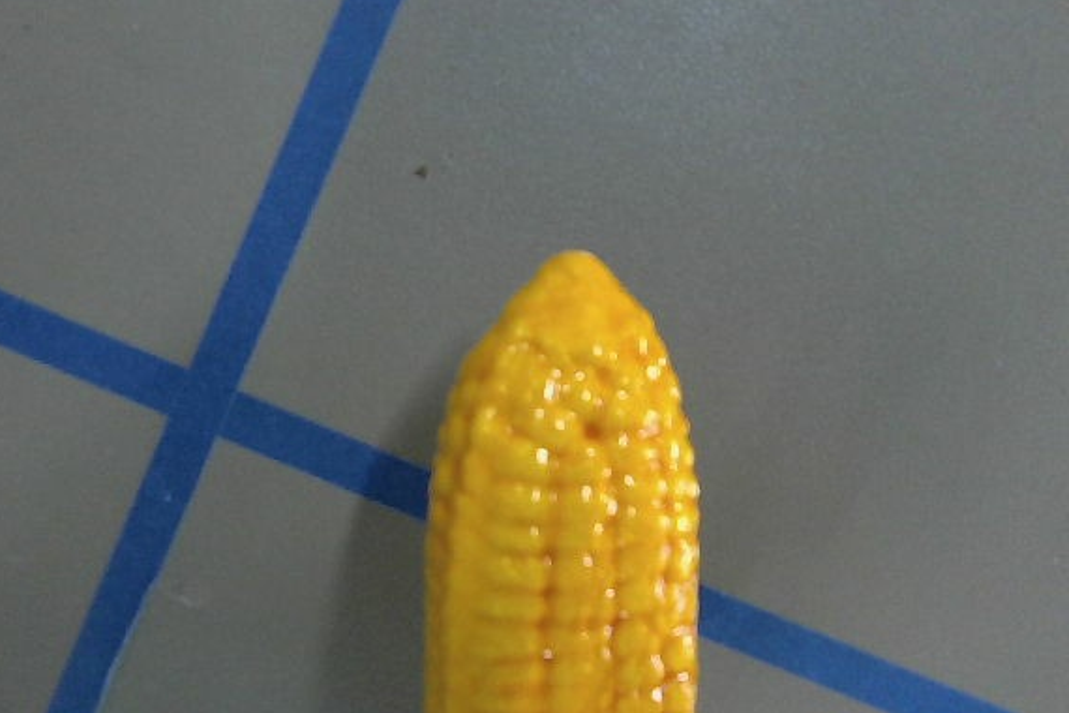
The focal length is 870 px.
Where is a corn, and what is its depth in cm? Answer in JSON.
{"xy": [563, 531], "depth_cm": 12.2}
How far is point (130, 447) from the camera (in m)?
0.167
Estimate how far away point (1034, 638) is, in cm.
17.5
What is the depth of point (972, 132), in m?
0.165
